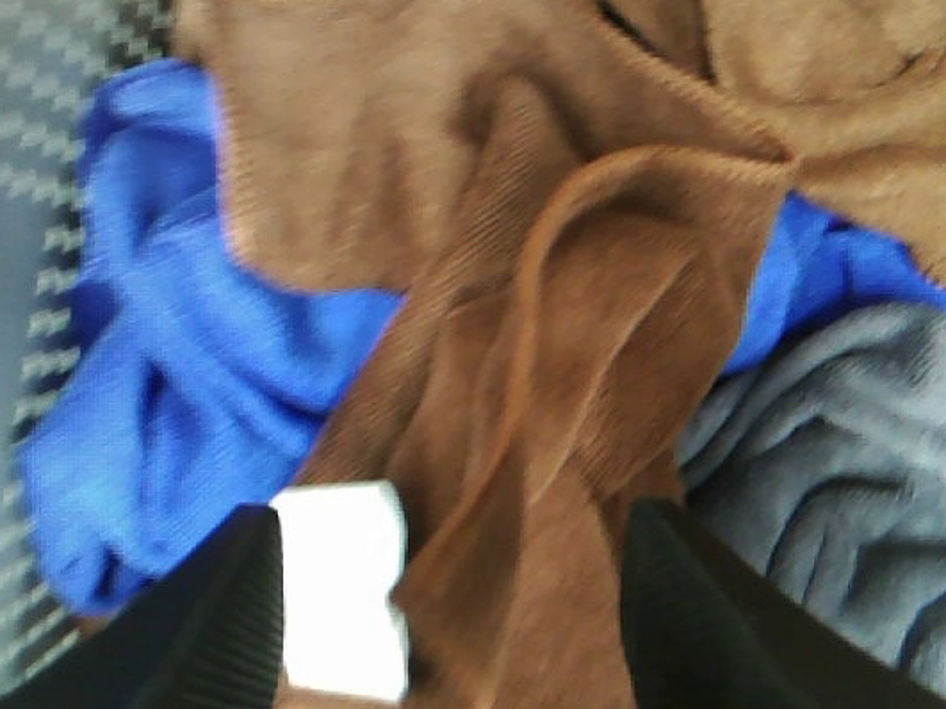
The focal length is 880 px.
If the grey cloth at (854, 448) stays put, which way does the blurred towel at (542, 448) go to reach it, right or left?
Right.
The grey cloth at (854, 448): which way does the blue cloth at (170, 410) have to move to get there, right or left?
Right.
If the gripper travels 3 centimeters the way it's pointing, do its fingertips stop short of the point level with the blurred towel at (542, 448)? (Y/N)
Y.
